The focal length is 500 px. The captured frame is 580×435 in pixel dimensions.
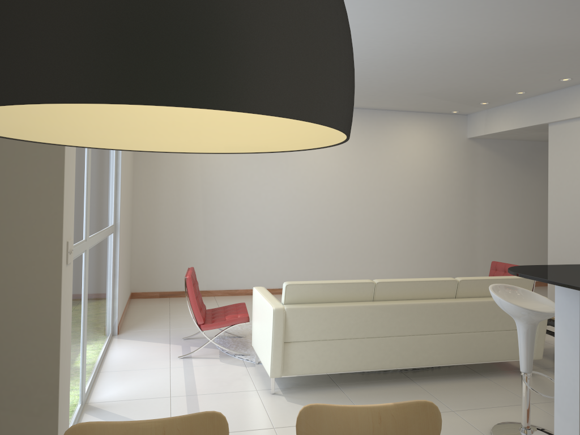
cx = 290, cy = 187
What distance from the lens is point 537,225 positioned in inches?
377

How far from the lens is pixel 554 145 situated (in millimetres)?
7255

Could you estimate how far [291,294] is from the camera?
4.07 m

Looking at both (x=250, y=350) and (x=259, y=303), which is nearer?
(x=259, y=303)

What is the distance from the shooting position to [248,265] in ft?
27.0

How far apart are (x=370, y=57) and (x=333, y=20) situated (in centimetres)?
518

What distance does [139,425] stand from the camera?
164 cm

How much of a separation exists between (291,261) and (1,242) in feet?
21.3

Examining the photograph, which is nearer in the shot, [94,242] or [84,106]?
[84,106]

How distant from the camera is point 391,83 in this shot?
270 inches

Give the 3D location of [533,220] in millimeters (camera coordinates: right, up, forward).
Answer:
(4630, -623, 9543)

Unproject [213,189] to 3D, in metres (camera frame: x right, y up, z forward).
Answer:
(-1.24, -0.03, 8.12)

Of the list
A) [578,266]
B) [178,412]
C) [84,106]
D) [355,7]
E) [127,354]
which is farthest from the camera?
[127,354]

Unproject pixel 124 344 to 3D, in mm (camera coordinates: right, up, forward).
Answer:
(-1792, -1690, 5424)

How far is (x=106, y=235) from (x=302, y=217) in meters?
4.02

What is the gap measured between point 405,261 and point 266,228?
2.60 m

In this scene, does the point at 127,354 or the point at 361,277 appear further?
the point at 361,277

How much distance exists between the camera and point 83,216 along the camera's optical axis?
3675 millimetres

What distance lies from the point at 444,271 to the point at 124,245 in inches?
222

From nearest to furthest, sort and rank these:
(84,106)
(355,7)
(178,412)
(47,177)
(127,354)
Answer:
(84,106), (47,177), (178,412), (355,7), (127,354)

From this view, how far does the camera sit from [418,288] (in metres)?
4.33

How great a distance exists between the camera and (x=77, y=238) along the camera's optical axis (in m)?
3.44

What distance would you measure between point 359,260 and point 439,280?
4371mm
